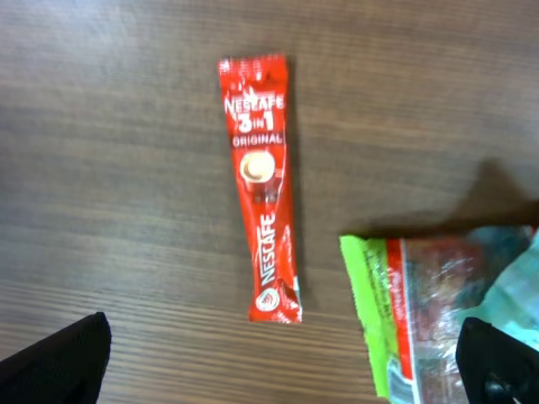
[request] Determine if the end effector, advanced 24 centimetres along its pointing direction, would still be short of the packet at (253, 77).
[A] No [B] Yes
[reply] [A] No
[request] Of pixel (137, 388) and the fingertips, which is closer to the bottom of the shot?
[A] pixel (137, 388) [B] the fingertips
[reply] [A] pixel (137, 388)
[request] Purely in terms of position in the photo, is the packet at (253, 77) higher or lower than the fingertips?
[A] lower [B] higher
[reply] [B] higher
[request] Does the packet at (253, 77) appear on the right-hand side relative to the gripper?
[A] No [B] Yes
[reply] [A] No
